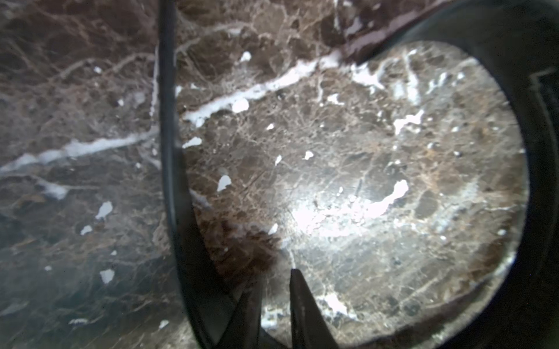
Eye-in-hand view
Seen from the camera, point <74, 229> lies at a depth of 88mm.
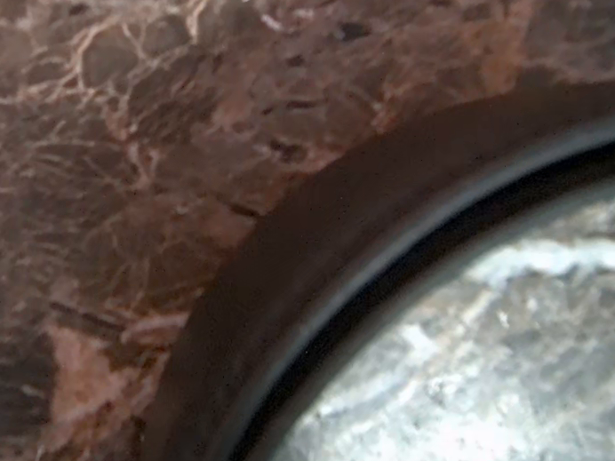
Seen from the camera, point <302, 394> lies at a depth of 70mm.
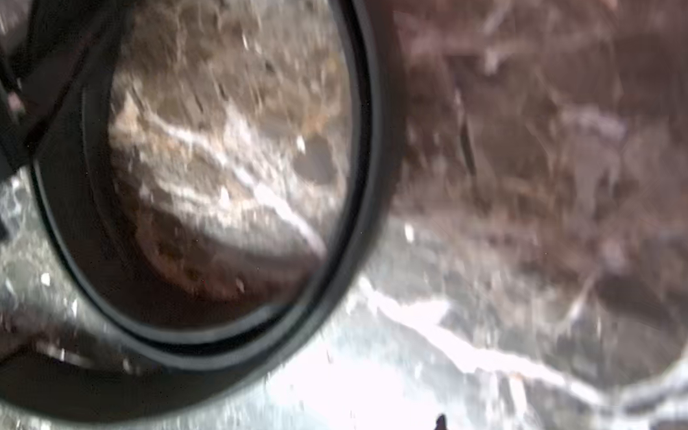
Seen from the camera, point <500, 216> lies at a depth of 139mm.
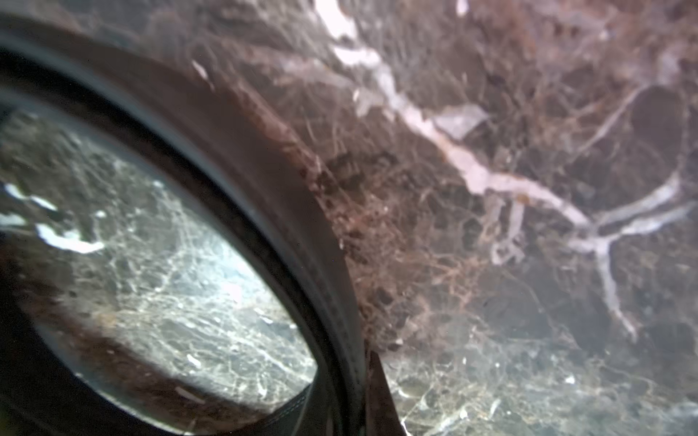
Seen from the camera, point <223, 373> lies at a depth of 104mm.
